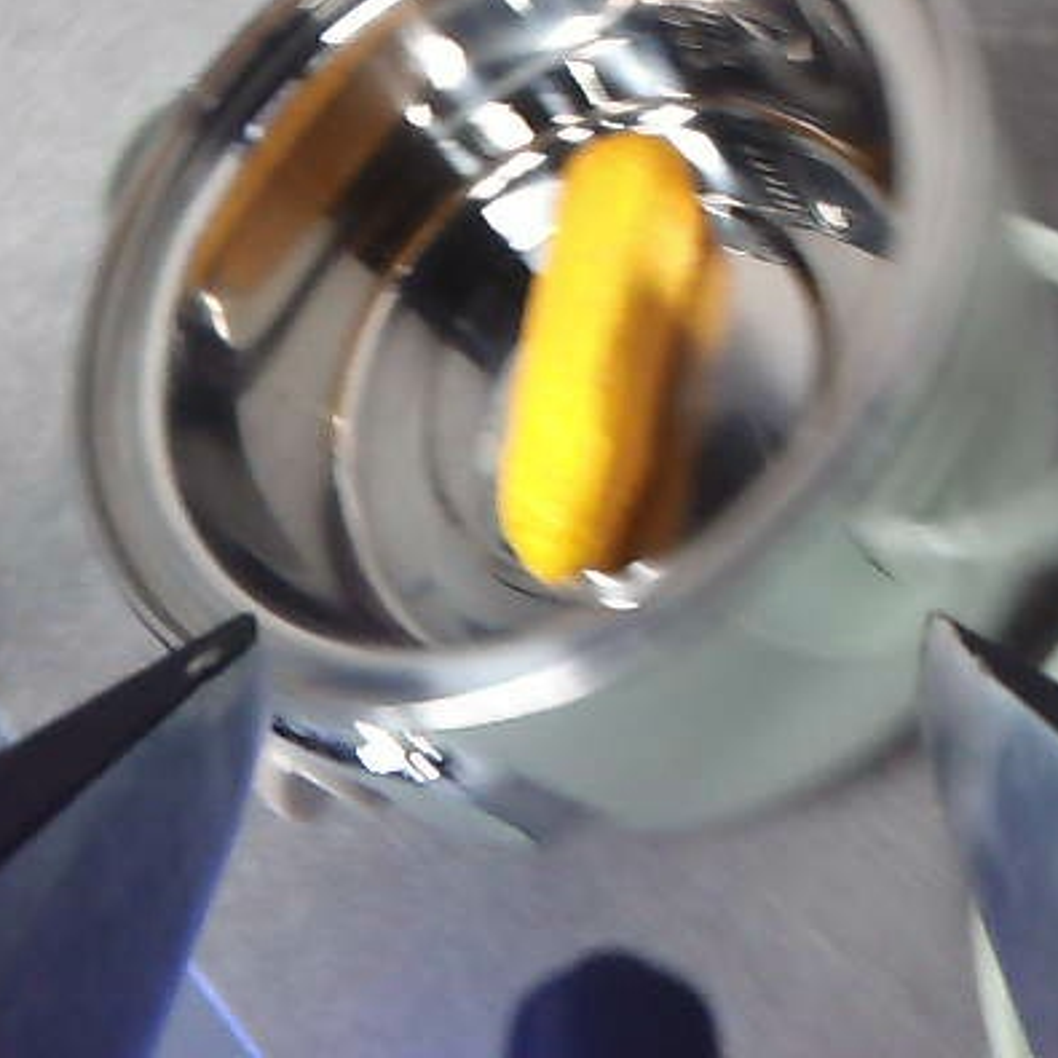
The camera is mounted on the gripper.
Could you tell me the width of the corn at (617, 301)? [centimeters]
I'd estimate 4.4 cm.

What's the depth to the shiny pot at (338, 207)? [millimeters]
I'd estimate 377 mm.

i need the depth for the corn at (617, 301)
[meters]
I'd estimate 0.323 m.

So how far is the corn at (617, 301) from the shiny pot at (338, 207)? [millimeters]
My estimate is 107 mm.

